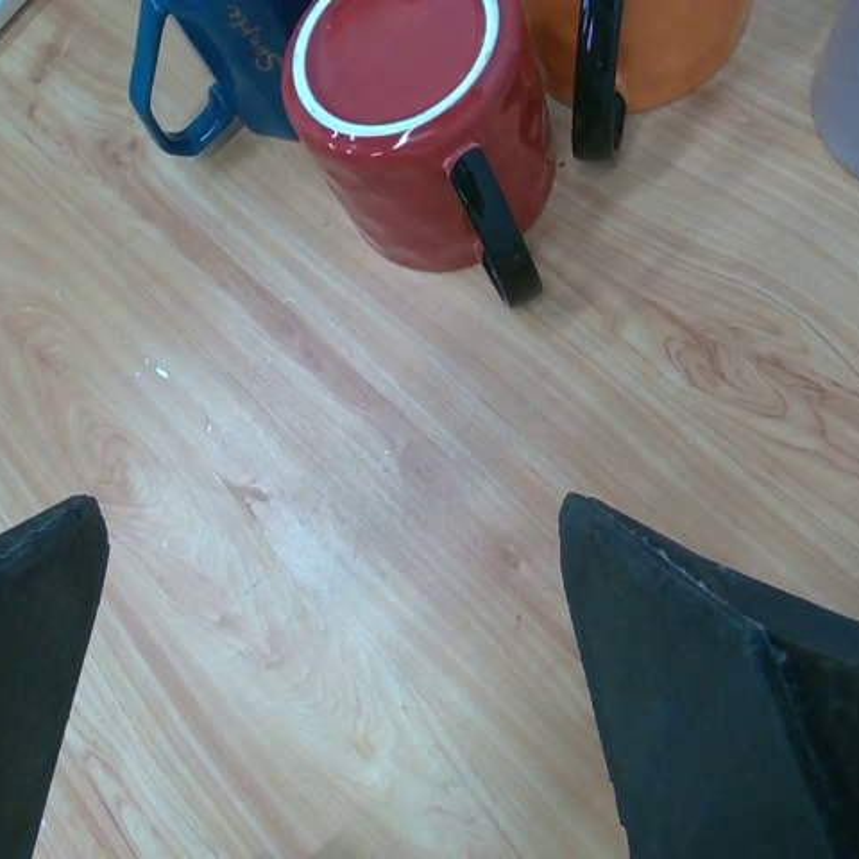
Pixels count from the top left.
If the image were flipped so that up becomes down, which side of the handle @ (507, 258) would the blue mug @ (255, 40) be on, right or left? left
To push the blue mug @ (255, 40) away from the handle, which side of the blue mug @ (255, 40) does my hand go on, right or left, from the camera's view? right
